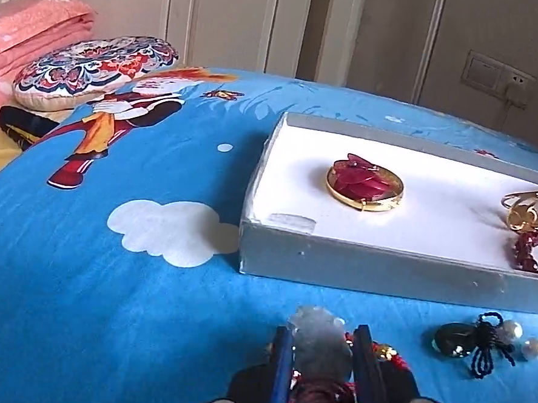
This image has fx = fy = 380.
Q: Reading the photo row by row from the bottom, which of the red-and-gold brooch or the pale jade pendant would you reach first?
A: the pale jade pendant
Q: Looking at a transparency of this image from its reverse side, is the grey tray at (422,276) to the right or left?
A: left
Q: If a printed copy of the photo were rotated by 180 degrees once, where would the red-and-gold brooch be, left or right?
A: left
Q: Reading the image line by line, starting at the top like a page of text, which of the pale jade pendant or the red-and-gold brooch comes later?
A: the pale jade pendant
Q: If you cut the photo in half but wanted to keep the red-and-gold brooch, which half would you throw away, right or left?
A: left
